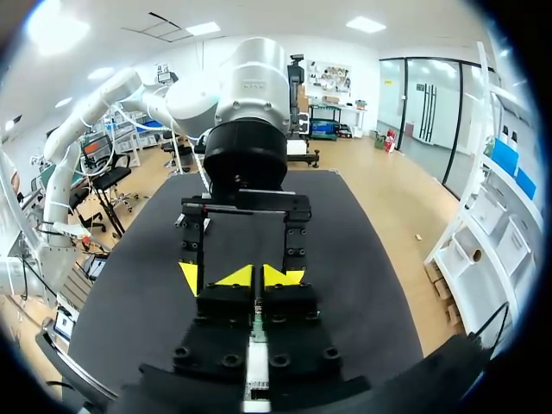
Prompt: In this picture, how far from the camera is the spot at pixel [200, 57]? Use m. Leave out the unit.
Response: 2.77

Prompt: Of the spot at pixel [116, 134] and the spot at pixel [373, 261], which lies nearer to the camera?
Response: spot at pixel [373, 261]

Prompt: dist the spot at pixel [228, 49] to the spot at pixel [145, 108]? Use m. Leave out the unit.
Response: 3.73

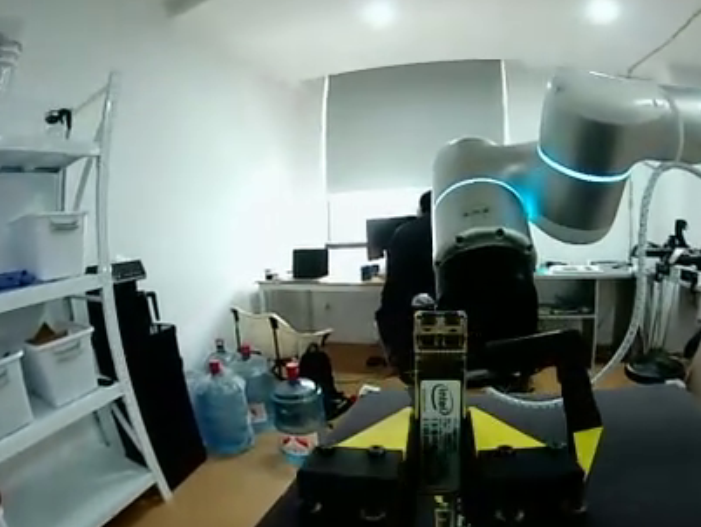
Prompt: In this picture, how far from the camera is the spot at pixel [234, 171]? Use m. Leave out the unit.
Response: 2.61

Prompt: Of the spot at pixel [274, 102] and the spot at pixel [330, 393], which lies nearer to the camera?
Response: spot at pixel [330, 393]

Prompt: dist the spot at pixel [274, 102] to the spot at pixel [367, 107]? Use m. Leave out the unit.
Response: 0.84

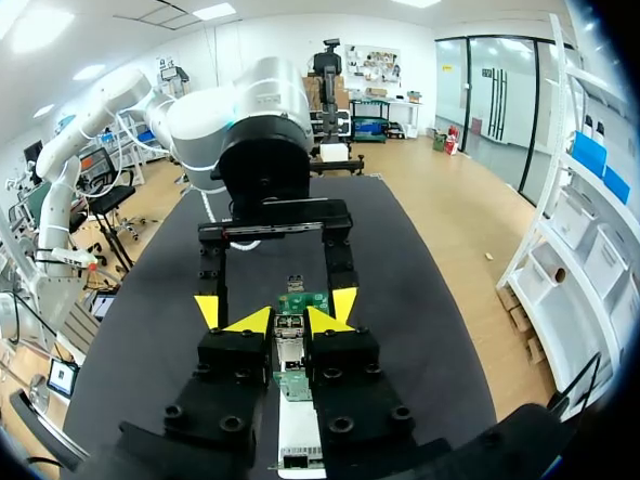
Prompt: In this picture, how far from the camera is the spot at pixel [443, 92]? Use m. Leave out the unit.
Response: 3.30

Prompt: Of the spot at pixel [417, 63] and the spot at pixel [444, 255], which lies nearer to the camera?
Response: spot at pixel [444, 255]

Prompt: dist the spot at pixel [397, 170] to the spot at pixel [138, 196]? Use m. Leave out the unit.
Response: 3.50

